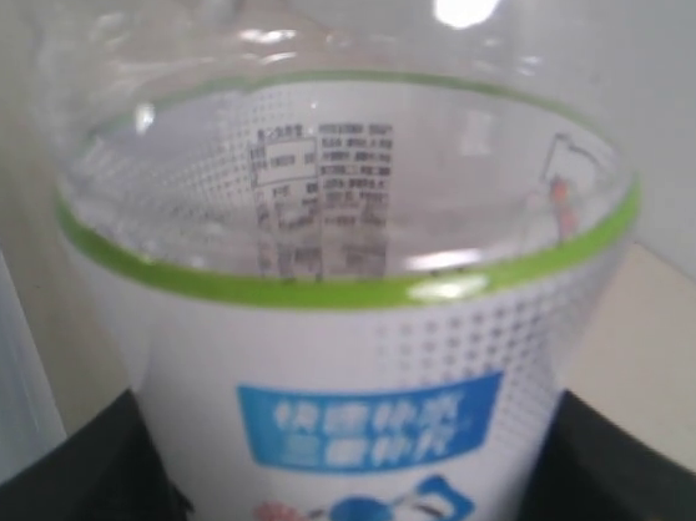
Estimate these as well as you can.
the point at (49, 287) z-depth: 9.4 inches.
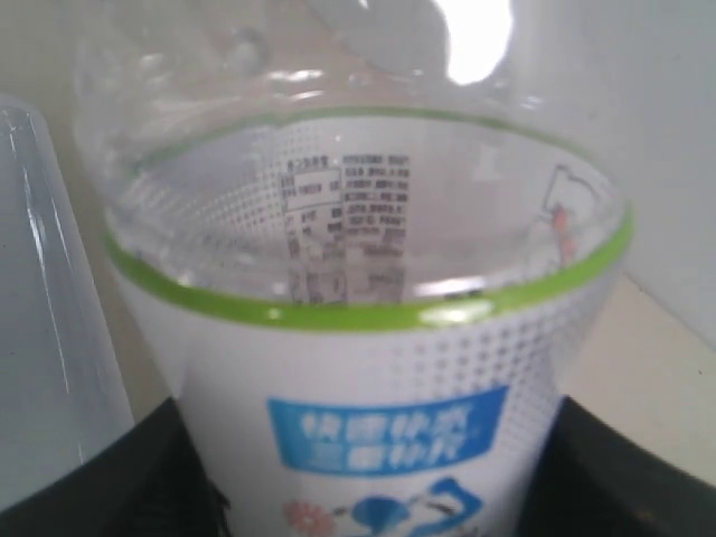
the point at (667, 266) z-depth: 13.8 inches.
